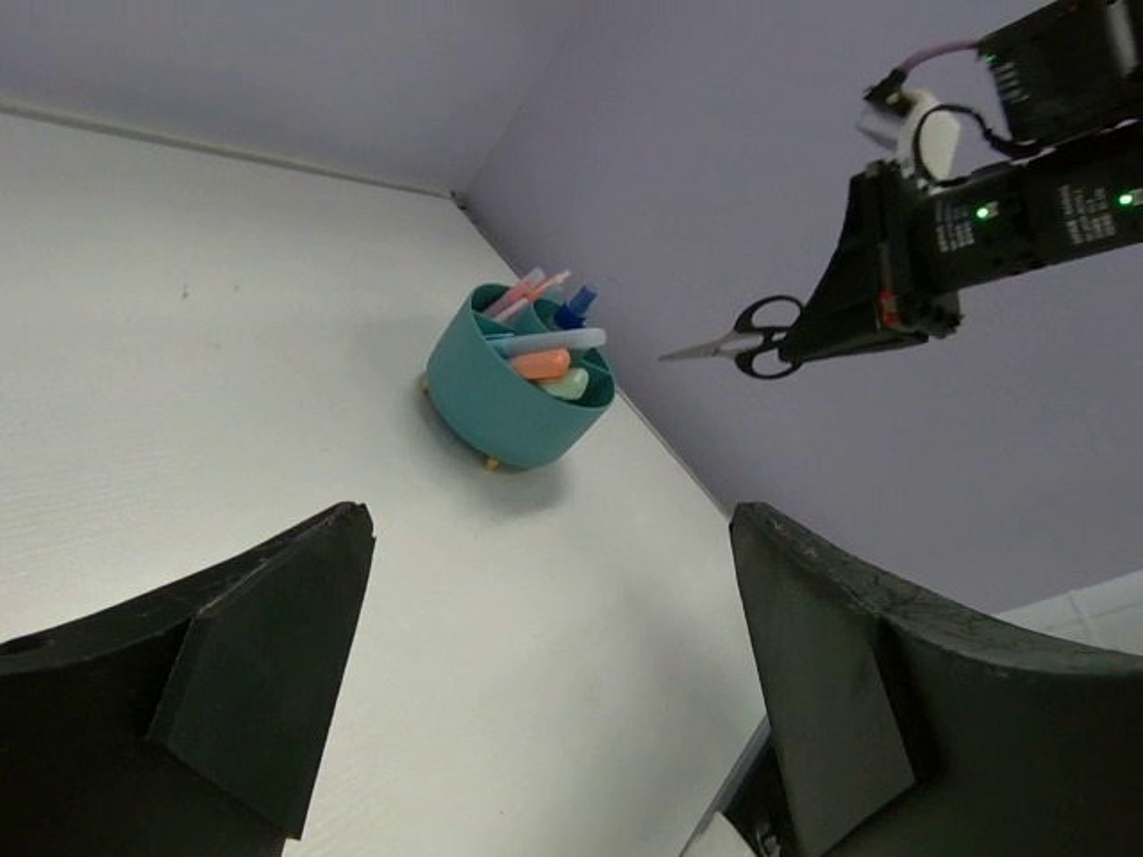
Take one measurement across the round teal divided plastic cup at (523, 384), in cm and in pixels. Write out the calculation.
Actual span ≈ 13.7 cm
Edges: (453, 319), (579, 436)
Span in pixels = √((579 − 453)² + (436 − 319)²) = 172 px
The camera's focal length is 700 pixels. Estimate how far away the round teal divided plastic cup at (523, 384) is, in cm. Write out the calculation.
Depth = focal length × actual span ÷ span in pixels = 700 × 13.7 ÷ 172 = 55.8 cm
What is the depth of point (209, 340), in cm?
48.2
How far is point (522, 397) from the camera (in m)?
0.527
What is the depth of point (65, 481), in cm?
35.2
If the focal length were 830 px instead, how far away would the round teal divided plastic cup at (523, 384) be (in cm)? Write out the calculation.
Depth = focal length × actual span ÷ span in pixels = 830 × 13.7 ÷ 172 = 66.1 cm
